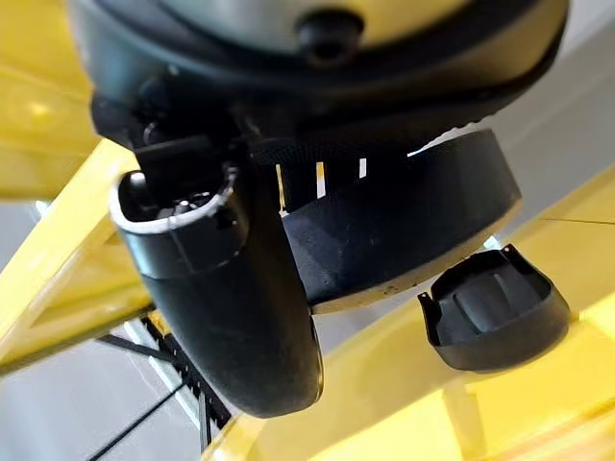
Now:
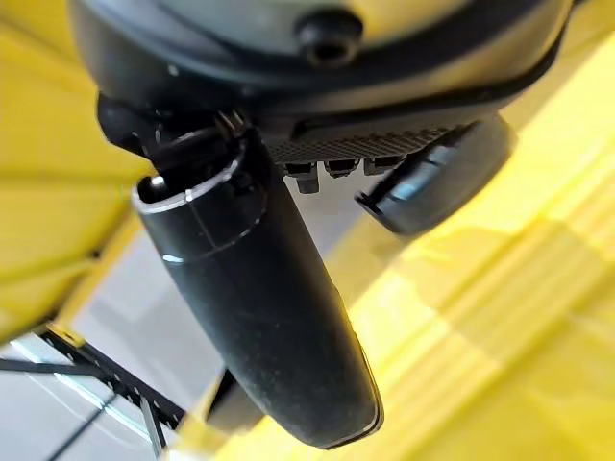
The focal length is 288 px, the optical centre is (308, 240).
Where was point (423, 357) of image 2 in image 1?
out of view
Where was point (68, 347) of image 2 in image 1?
[157, 334]
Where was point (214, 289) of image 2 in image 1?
on the gripper
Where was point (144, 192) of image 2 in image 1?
on the gripper
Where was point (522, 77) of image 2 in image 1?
on the gripper
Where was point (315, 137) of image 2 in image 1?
on the gripper
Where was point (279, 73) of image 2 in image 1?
on the gripper
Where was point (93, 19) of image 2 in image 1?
on the gripper
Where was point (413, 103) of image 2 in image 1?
on the gripper
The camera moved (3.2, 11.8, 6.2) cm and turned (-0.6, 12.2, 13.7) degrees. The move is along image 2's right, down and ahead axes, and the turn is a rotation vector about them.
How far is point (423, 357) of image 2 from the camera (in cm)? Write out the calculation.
In image 1: out of view, so can't triangulate
Depth by eye ~ 18.4 cm
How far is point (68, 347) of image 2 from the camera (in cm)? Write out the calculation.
In image 1: (157, 334)
Lens distortion: small
Corrected for the turn = (157, 334) rotated by (0.6, -12.2, -13.7) degrees = (101, 389)
Parallax in y = 389 - 347 = 42 px
Pixels from centre = 389 - 240 = 149 px
Depth = (focal length * move down - pixels from centre * move ahead) / parallax = (288 * 11.8 - 149 * 6.2) / 42 = (3398.4 - 923.8) / 42 = 2474.6 / 42 = 58.9 cm
